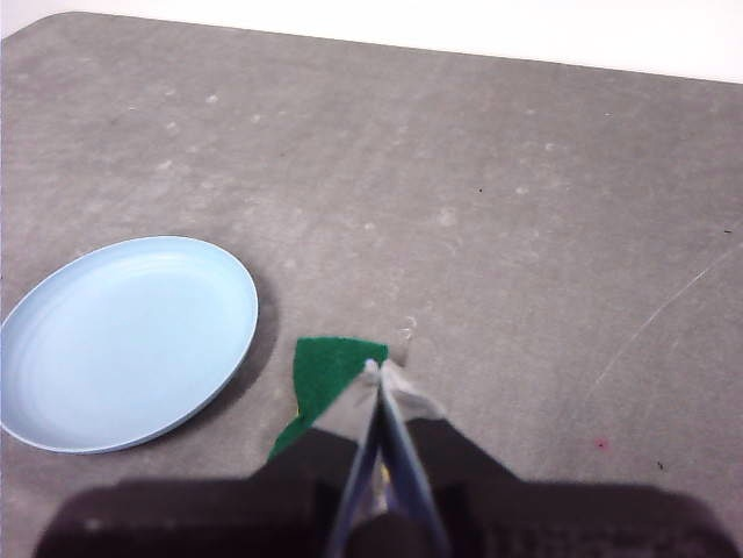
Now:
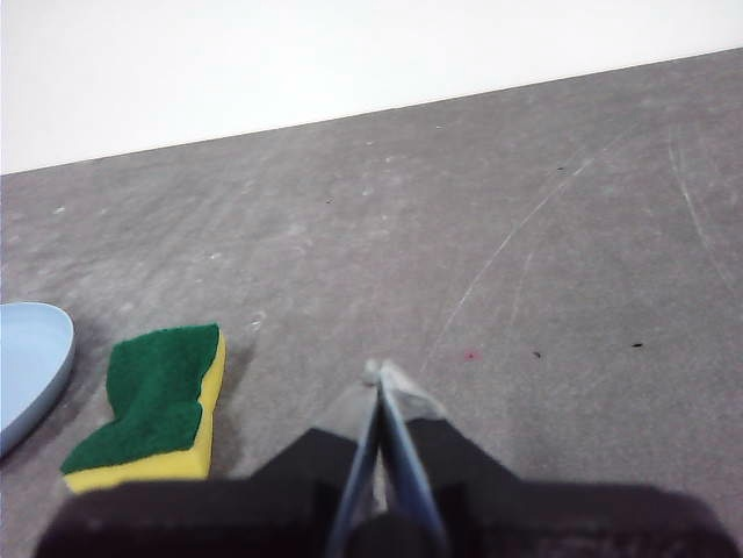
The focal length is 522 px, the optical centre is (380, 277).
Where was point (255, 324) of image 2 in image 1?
[407, 331]
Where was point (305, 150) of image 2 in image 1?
[461, 99]
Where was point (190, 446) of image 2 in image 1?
hidden
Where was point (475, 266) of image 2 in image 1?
[619, 337]
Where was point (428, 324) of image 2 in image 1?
[566, 393]
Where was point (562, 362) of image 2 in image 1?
[680, 481]
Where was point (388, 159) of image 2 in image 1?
[548, 147]
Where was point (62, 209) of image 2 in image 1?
[214, 99]
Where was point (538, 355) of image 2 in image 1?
[660, 466]
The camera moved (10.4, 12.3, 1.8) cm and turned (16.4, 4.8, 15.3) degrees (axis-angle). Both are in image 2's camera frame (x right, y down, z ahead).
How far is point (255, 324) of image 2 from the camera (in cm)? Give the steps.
Match in image 1: (407, 331)
Lens distortion: small
Without the rotation = (407, 331) rotated by (-16.4, -4.8, -15.3) degrees = (399, 485)
Disparity in y = 485 − 324 = 161 px
Pixels from centre = 485 − 277 = 208 px
Depth = (focal length × move down − pixels from centre × move ahead) ÷ disparity = (522 × 12.3 − 208 × 1.8) ÷ 161 = (6420.6 − 374.4) ÷ 161 = 6046.2 ÷ 161 = 37.6 cm
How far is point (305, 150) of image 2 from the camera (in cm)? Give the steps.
Match in image 1: (461, 99)
Lens distortion: small
Without the rotation = (461, 99) rotated by (-16.4, -4.8, -15.3) degrees = (386, 246)
Disparity in y = 246 − 150 = 96 px
Pixels from centre = 246 − 277 = -31 px
Depth = (focal length × move down − pixels from centre × move ahead) ÷ disparity = (522 × 12.3 − (-31) × 1.8) ÷ 96 = (6420.6 − (-55.8)) ÷ 96 = 6476.4 ÷ 96 = 67.5 cm
